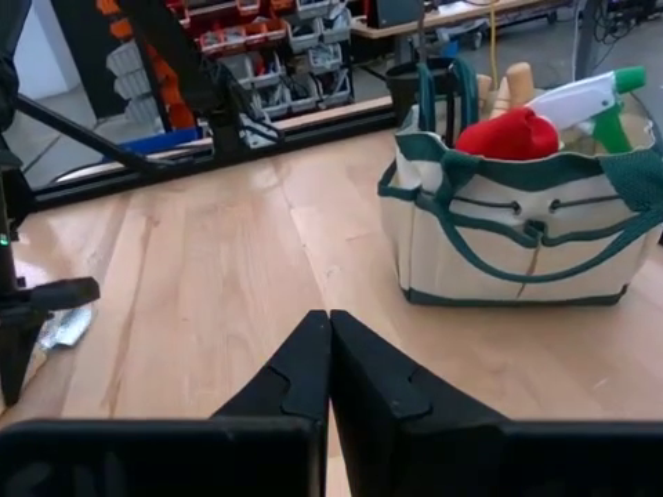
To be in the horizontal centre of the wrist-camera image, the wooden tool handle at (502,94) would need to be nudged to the left.
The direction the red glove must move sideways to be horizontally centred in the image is left.
